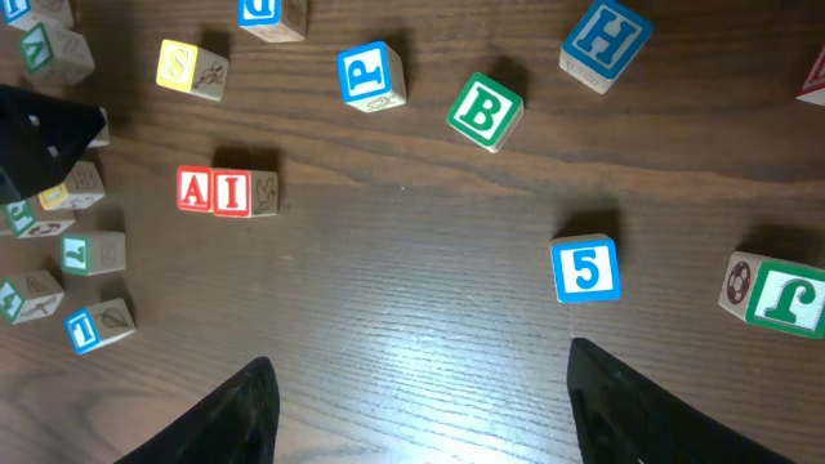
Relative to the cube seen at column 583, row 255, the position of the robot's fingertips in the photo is lower.
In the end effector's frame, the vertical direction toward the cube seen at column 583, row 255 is down.
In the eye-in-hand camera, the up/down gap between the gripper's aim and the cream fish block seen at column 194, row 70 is 5.4 cm up.
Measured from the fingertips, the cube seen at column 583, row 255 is 14.5 cm away.
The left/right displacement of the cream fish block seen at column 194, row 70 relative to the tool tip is 14.0 cm to the left.
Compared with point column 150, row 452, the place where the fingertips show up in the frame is higher.
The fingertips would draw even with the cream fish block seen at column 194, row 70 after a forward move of 21.4 cm.
